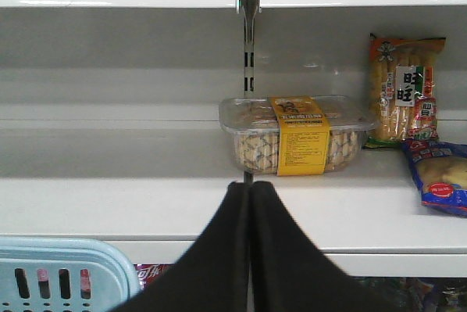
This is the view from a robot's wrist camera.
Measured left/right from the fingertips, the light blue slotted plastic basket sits 0.147 meters left.
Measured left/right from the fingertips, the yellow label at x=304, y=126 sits 0.085 meters right.
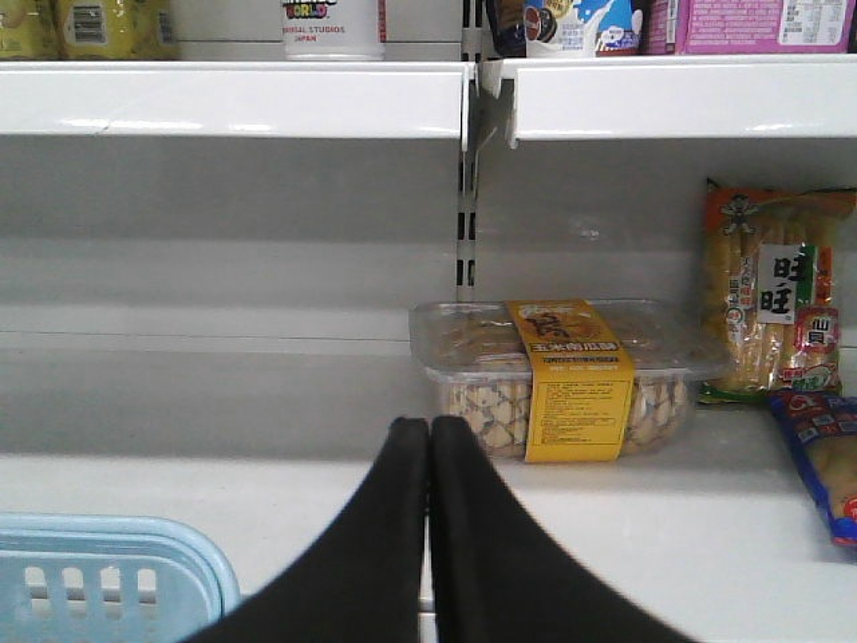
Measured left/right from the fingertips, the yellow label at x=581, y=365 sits 0.114 meters right.
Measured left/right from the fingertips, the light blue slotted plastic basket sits 0.159 meters left.
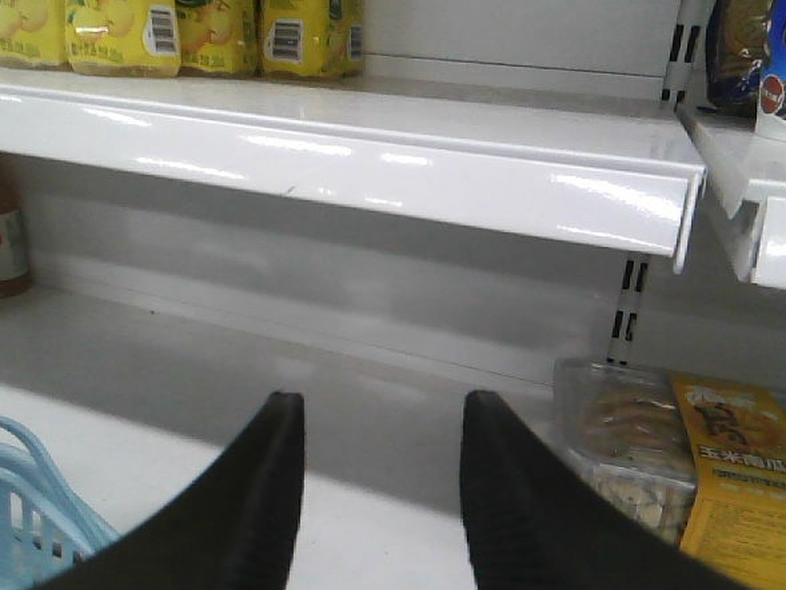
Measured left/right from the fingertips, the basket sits 0.195 meters left.
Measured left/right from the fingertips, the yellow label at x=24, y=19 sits 0.221 meters left.
